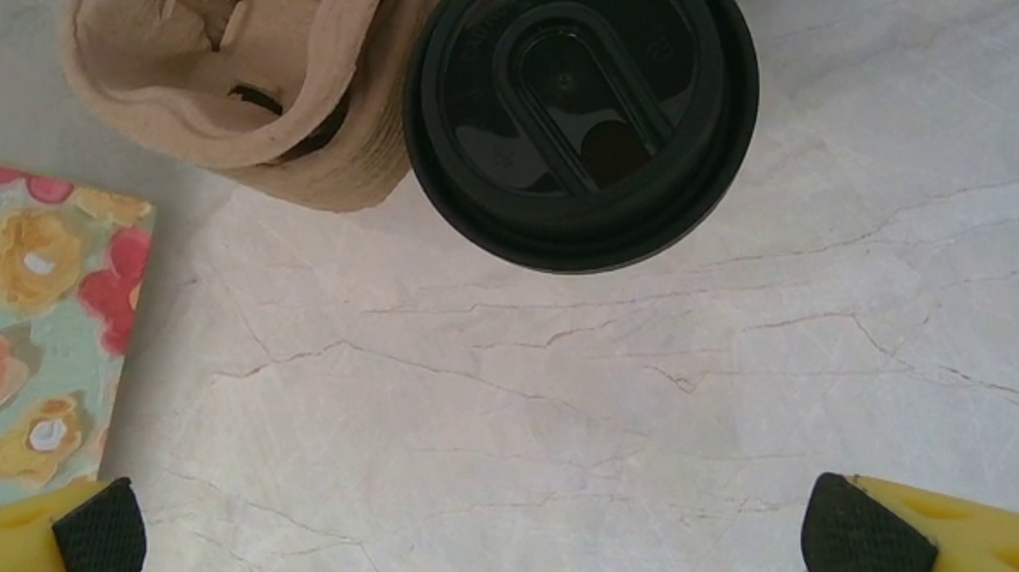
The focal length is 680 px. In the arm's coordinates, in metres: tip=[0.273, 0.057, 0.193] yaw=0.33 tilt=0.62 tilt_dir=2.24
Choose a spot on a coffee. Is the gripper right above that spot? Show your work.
Coffee: at (581, 88)
Where the gripper would land: (577, 403)
Error right in the picture ~ 0.014 m
Error up in the picture ~ 0.083 m
Picture right, in the arm's axes = (cos(yaw), sin(yaw)) = (cos(0.33), sin(0.33)) = (0.946, 0.324)
Picture up, in the arm's axes = (-sin(yaw), cos(yaw)) = (-0.324, 0.946)
Move = error right * picture right + error up * picture up = 0.014 * (0.946, 0.324) + 0.083 * (-0.324, 0.946) = (-0.014, 0.083) m
New position = tip + move = (0.273, 0.057) + (-0.014, 0.083) = (0.259, 0.140) m
Distance to move = sqrt((-0.014)**2 + 0.083**2) = 0.084 m
Lined up (within 0.02 m)? 0.084 >= 0.02, so no
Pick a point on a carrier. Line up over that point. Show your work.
Carrier: at (227, 18)
Where the gripper would land: (577, 403)
Error right in the picture ~ -0.117 m
Error up in the picture ~ 0.144 m
Picture right, in the arm's axes = (cos(yaw), sin(yaw)) = (cos(0.33), sin(0.33)) = (0.946, 0.324)
Picture up, in the arm's axes = (-sin(yaw), cos(yaw)) = (-0.324, 0.946)
Move = error right * picture right + error up * picture up = -0.117 * (0.946, 0.324) + 0.144 * (-0.324, 0.946) = (-0.157, 0.098) m
New position = tip + move = (0.273, 0.057) + (-0.157, 0.098) = (0.116, 0.155) m
Distance to move = sqrt((-0.157)**2 + 0.098**2) = 0.185 m
Lined up to begin with (within 0.02 m)? 0.185 >= 0.02, so no
